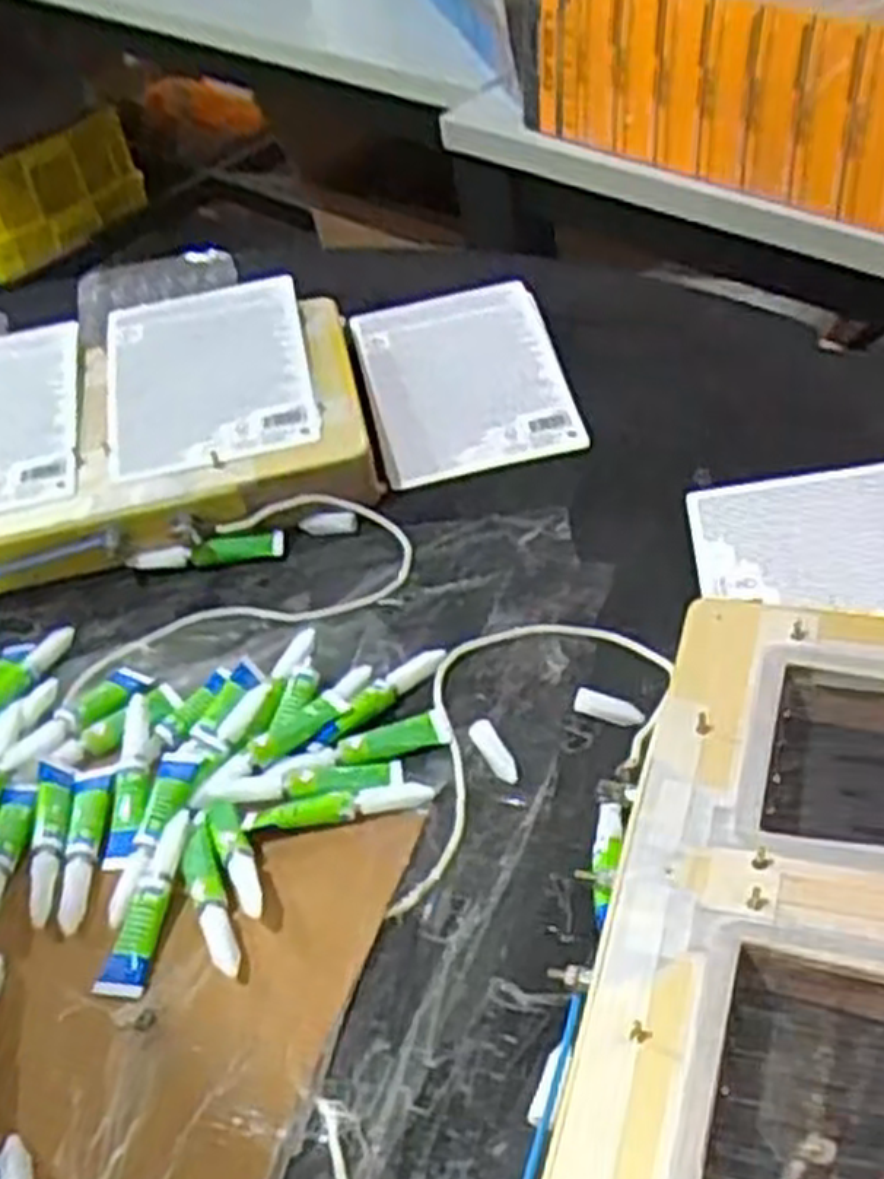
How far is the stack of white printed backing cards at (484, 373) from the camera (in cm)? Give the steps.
Edges: (368, 404), (559, 361)
True size ~ 11.9 cm
Size in the image = sqrt((559 - 368)**2 + (404 - 361)**2) = 196 px
Focal length ~ 1140 px
Distance = focal length * true size / size in the image = 1140 * 11.9 / 196 = 69.2 cm
